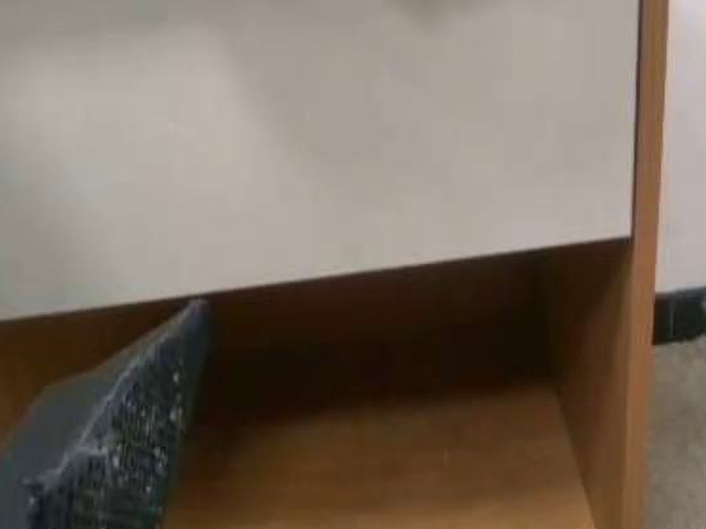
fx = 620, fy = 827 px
need distance the spot at pixel <625, 187> to the spot at pixel <551, 89>
[cm] Just the number. 5.8
need distance the spot at pixel <554, 209> to the spot at pixel <198, 481>
[cm] Just the number. 39.4
need distance the spot at pixel <81, 184> to the spot at pixel <51, 283>
[cm] Just the number. 5.2
